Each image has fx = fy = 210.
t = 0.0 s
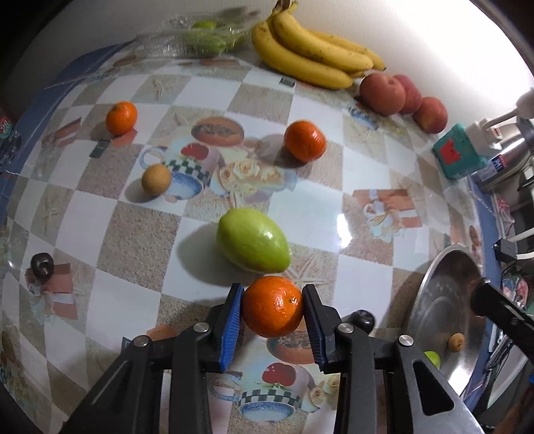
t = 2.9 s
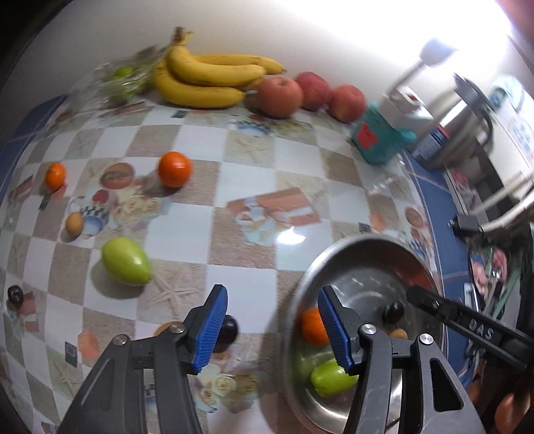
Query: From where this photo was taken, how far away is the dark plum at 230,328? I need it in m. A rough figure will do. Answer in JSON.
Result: {"value_m": 0.15}
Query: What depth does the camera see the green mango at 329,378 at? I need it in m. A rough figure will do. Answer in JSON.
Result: {"value_m": 0.14}
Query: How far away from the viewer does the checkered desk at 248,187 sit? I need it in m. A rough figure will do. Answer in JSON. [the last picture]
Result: {"value_m": 0.22}
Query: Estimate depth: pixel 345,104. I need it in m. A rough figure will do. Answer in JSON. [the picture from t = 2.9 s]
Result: {"value_m": 0.30}
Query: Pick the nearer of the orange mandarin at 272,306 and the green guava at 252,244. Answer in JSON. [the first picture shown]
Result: {"value": "orange mandarin"}
